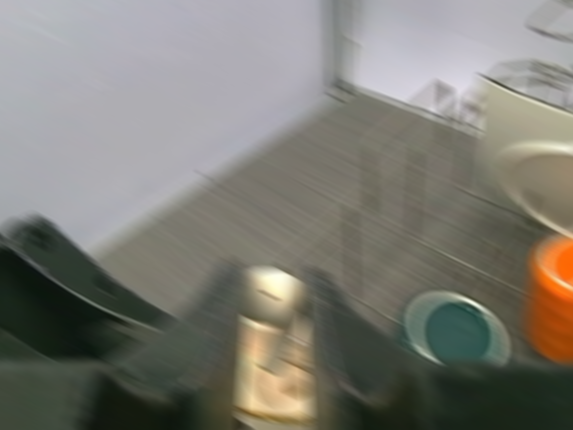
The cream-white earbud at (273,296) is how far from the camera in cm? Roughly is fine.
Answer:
About 14 centimetres.
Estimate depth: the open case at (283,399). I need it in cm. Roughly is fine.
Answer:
About 18 centimetres.
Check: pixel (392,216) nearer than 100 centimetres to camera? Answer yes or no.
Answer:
Yes.
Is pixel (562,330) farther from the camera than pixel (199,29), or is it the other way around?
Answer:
Pixel (199,29).
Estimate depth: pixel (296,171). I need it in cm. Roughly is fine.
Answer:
About 76 centimetres.
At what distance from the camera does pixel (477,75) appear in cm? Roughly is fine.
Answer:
About 79 centimetres.
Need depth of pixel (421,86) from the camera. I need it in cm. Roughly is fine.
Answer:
About 87 centimetres.
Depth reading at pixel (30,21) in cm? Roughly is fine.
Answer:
About 57 centimetres.
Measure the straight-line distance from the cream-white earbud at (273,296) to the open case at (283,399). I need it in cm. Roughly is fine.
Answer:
About 5 centimetres.
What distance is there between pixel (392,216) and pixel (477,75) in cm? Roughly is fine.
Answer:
About 31 centimetres.
